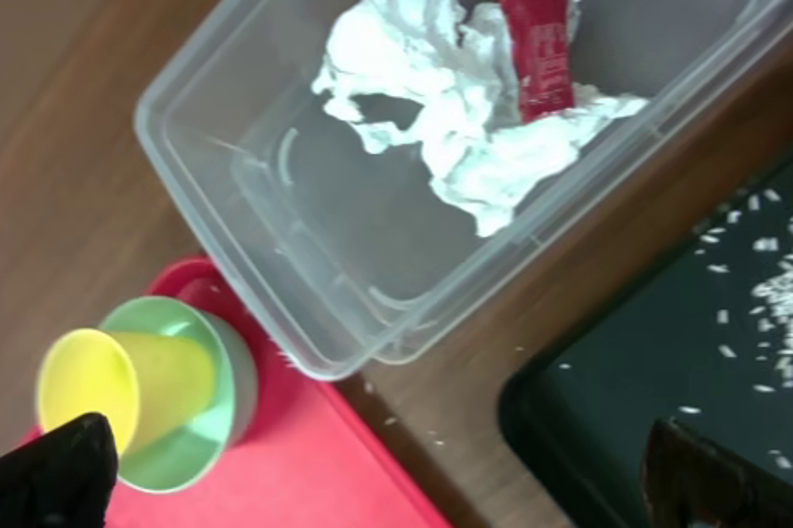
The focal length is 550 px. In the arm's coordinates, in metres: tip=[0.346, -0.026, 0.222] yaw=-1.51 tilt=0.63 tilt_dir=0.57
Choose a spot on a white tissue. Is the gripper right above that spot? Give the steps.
White tissue: pixel (407, 55)
Spot straight below the gripper: (515, 345)
Gap right in the image ~ -0.046 m
Gap up in the image ~ 0.151 m
Image right, in the arm's axes = (cos(yaw), sin(yaw)) = (cos(-1.51), sin(-1.51)) = (0.061, -0.998)
Image up, in the arm's axes = (-sin(yaw), cos(yaw)) = (0.998, 0.061)
Move = gap right * image right + gap up * image up = -0.046 * (0.061, -0.998) + 0.151 * (0.998, 0.061) = (0.148, 0.055) m
New position = tip + move = (0.346, -0.026) + (0.148, 0.055) = (0.494, 0.029) m
Length of the move = sqrt(0.148**2 + 0.055**2) = 0.158 m
Lined up (within 0.02 m)? 0.158 >= 0.02, so no
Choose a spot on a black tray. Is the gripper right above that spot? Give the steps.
Black tray: pixel (580, 412)
Spot straight below the gripper: (515, 345)
Gap right in the image ~ 0.034 m
Gap up in the image ~ -0.034 m
Image right, in the arm's axes = (cos(yaw), sin(yaw)) = (cos(-1.51), sin(-1.51)) = (0.061, -0.998)
Image up, in the arm's axes = (-sin(yaw), cos(yaw)) = (0.998, 0.061)
Move = gap right * image right + gap up * image up = 0.034 * (0.061, -0.998) + (-0.034) * (0.998, 0.061) = (-0.032, -0.036) m
New position = tip + move = (0.346, -0.026) + (-0.032, -0.036) = (0.314, -0.062) m
Length of the move = sqrt((-0.032)**2 + (-0.036)**2) = 0.048 m
Lined up (within 0.02 m)? 0.048 >= 0.02, so no
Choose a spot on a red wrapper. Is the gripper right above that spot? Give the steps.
Red wrapper: pixel (536, 7)
Spot straight below the gripper: (515, 345)
Gap right in the image ~ 0.018 m
Gap up in the image ~ 0.179 m
Image right, in the arm's axes = (cos(yaw), sin(yaw)) = (cos(-1.51), sin(-1.51)) = (0.061, -0.998)
Image up, in the arm's axes = (-sin(yaw), cos(yaw)) = (0.998, 0.061)
Move = gap right * image right + gap up * image up = 0.018 * (0.061, -0.998) + 0.179 * (0.998, 0.061) = (0.180, -0.007) m
New position = tip + move = (0.346, -0.026) + (0.180, -0.007) = (0.526, -0.033) m
Length of the move = sqrt(0.180**2 + (-0.007)**2) = 0.180 m
Lined up (within 0.02 m)? 0.180 >= 0.02, so no
